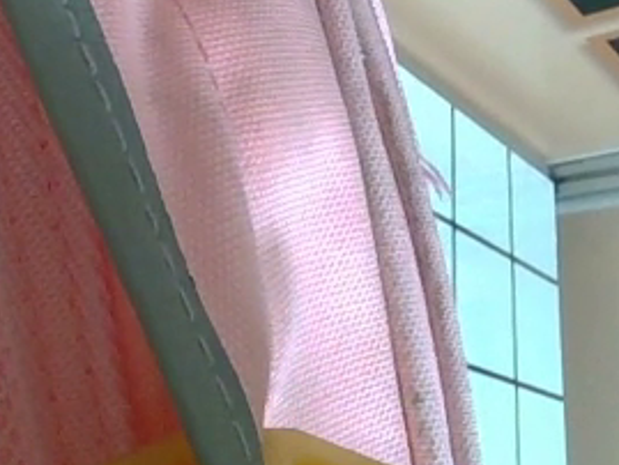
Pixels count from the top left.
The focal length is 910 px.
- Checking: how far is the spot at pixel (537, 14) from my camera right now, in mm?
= 651
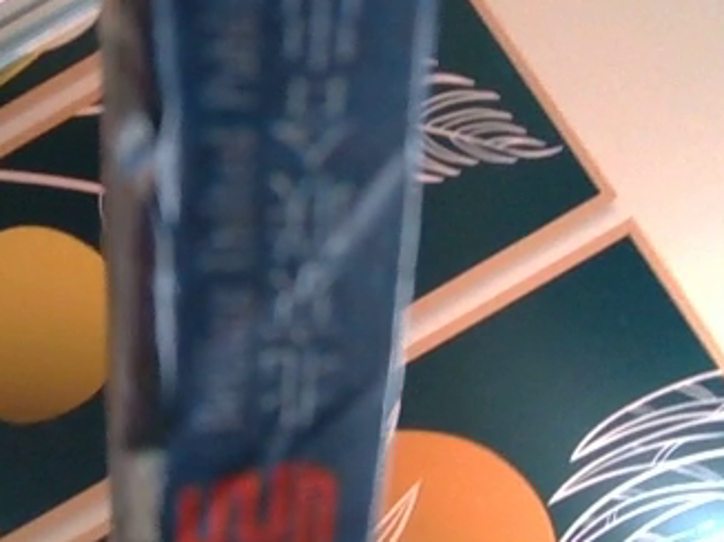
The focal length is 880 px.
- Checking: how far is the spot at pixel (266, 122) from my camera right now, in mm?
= 46
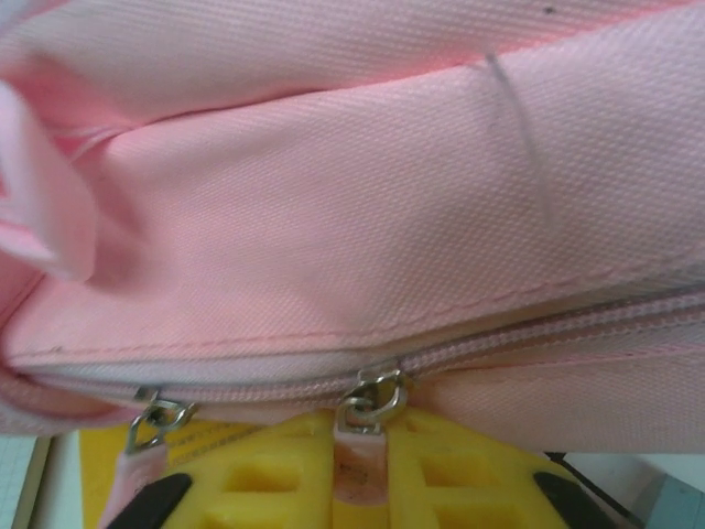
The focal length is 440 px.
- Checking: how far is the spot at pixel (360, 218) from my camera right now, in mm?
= 78
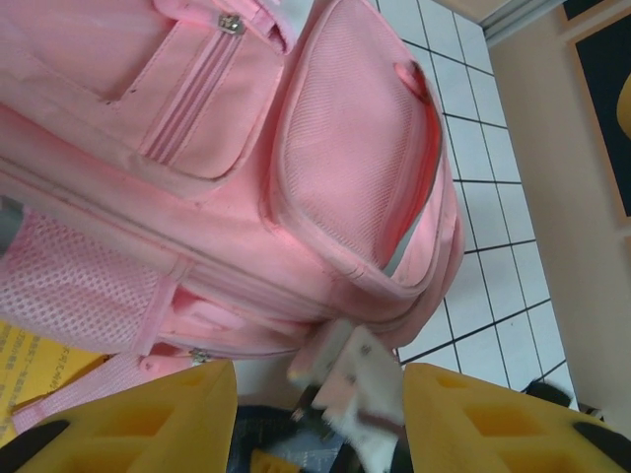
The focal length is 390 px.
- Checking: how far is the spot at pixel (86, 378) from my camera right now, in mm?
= 222
